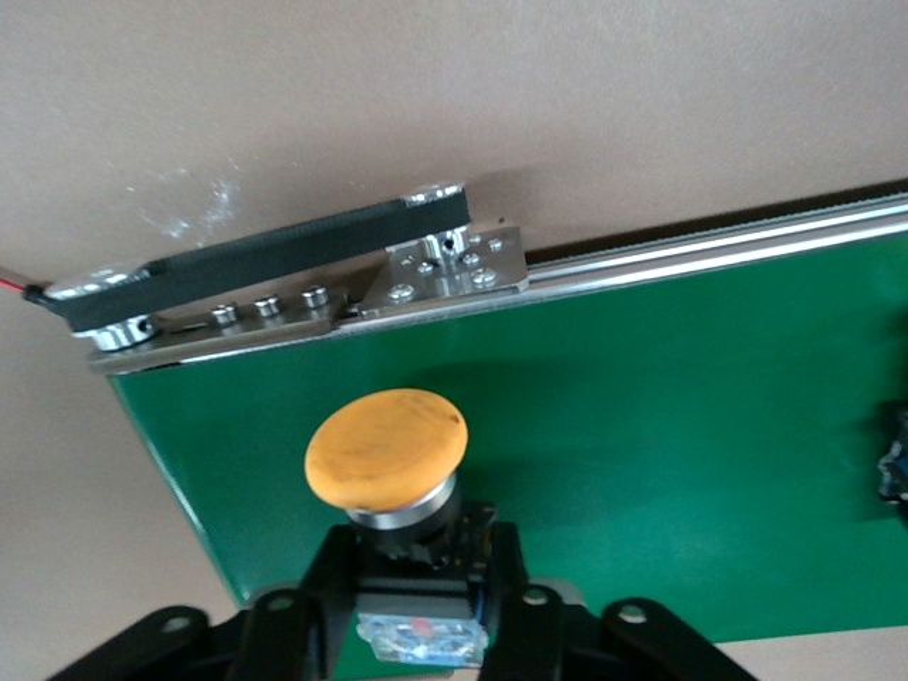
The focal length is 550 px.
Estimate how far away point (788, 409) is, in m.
0.156
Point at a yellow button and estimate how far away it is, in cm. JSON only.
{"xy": [389, 446], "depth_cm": 12.6}
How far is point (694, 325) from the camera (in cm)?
14.6
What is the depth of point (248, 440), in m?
0.173
